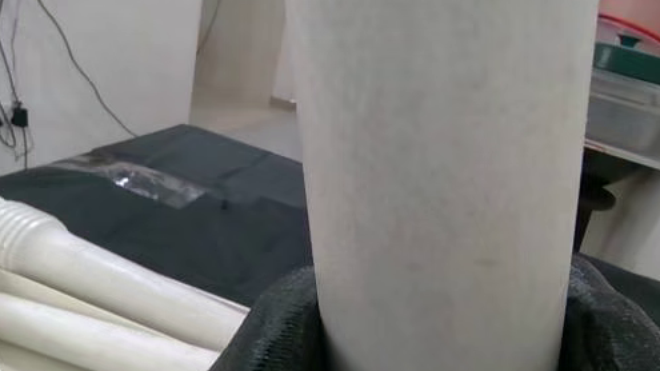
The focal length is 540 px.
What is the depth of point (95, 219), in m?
0.469
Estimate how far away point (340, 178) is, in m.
0.063
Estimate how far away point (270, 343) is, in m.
0.069
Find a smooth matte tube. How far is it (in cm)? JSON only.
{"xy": [146, 358], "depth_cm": 26.8}
